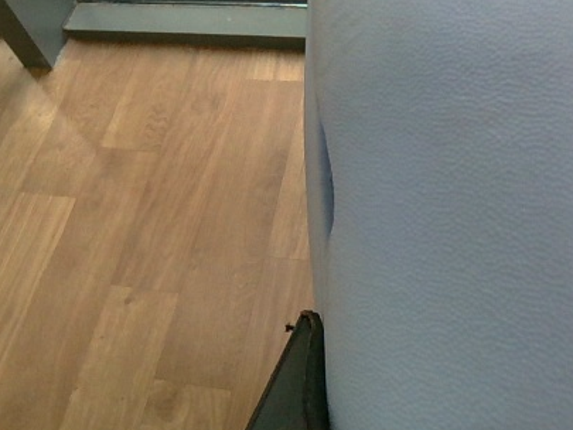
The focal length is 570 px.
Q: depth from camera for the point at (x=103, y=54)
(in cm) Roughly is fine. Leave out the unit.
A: 102
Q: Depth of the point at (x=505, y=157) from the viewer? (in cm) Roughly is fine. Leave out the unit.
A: 6
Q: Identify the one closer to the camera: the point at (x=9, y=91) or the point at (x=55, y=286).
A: point at (x=55, y=286)
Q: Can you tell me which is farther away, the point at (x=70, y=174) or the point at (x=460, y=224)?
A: point at (x=70, y=174)
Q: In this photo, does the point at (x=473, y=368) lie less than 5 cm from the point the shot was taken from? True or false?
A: false
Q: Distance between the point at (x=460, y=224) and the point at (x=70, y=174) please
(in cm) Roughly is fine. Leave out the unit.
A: 91
